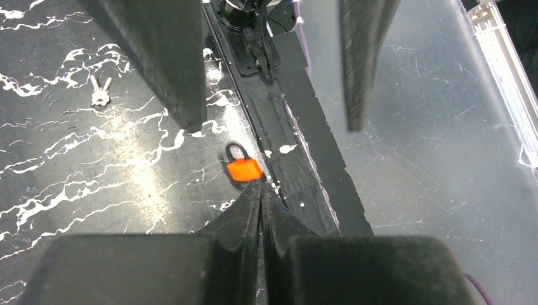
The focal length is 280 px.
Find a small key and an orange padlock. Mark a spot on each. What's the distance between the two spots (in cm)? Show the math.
Small key: at (99, 95), depth ≈ 37.6 cm
Orange padlock: at (243, 168), depth ≈ 38.2 cm
Difference across the image ≈ 22.3 cm
Depth difference = 38.2 − 37.6 = 0.6 cm
Total distance = √(difference across the image² + depth difference²) = √(22.3² + 0.6²) = 22.3 cm
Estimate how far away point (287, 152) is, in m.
0.434
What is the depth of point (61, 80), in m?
0.371
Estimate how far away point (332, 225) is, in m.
0.437
